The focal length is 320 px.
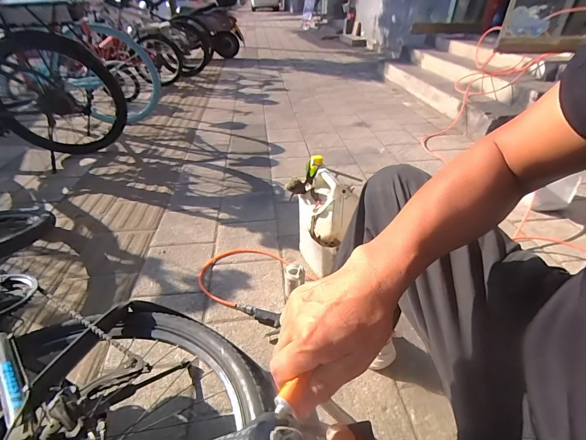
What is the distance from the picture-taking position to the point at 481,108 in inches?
87.91

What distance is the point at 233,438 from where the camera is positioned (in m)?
0.297

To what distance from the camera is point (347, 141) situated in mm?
2020

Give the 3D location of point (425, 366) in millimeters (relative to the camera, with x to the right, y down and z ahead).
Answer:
(298, 327, 713)

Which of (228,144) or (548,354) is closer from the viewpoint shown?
(548,354)

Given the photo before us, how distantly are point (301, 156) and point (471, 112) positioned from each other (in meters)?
1.358

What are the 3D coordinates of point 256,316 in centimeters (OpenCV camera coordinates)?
(-10.3, 27.1, 89.2)

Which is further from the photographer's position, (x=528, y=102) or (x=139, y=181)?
(x=528, y=102)

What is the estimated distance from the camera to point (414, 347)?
0.708 metres

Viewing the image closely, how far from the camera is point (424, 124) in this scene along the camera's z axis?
2.439m

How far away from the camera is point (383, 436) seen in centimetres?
66.3

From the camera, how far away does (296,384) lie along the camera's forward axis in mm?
271

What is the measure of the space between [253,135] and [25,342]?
169.2 centimetres

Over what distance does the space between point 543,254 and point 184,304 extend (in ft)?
4.233

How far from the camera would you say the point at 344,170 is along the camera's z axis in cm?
169.2

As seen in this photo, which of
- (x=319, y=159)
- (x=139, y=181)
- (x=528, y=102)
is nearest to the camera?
(x=319, y=159)

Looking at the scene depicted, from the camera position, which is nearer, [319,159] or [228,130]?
[319,159]

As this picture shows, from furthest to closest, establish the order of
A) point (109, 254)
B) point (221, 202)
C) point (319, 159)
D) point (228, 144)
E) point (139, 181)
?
point (228, 144) > point (139, 181) > point (221, 202) > point (109, 254) > point (319, 159)

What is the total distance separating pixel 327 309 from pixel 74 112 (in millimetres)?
2382

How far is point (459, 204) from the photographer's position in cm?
32.5

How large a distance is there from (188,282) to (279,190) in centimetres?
61.7

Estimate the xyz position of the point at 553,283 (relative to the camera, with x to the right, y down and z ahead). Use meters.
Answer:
(0.324, 0.079, 0.394)

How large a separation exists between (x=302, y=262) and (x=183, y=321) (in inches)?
19.76
